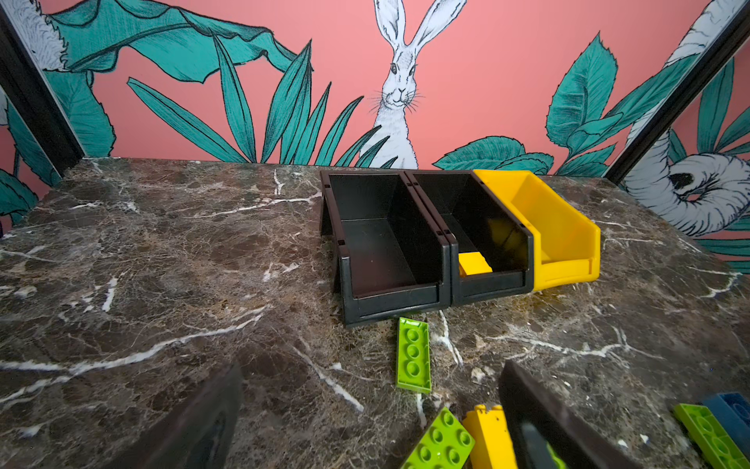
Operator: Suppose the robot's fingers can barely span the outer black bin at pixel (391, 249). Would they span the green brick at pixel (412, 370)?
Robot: yes
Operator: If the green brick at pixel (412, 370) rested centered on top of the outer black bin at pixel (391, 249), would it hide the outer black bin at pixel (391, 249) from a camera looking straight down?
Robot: no
